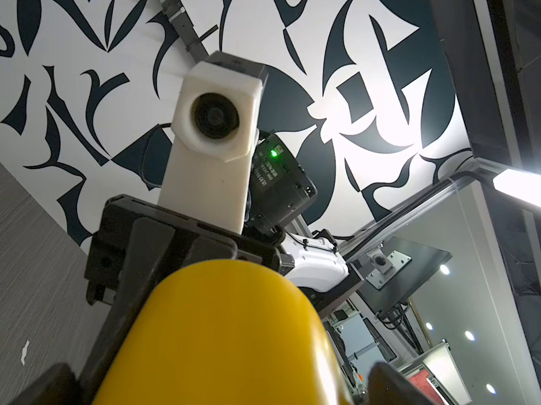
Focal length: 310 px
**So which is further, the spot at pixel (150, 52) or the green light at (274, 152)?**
spot at pixel (150, 52)

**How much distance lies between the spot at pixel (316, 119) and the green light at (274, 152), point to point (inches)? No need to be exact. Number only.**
22

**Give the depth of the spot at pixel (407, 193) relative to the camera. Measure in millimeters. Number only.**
889

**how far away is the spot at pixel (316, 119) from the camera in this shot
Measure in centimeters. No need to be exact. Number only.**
76

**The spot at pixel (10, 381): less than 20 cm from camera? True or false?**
false

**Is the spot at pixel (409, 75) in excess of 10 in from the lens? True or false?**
true

